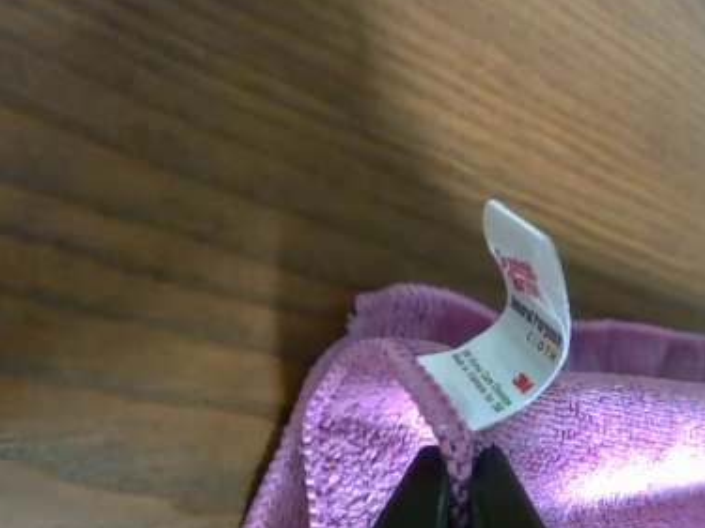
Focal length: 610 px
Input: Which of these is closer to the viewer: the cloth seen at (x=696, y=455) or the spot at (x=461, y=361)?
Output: Going with the spot at (x=461, y=361).
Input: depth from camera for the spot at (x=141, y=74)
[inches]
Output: I'd say 5.2 inches.
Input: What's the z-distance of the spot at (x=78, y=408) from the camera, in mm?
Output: About 129 millimetres from the camera.
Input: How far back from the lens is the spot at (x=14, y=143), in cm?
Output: I'd estimate 12.2 centimetres.
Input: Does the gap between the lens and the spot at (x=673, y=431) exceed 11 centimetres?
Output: Yes.
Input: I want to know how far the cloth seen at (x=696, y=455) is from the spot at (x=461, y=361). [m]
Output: About 0.119 metres, straight-line.
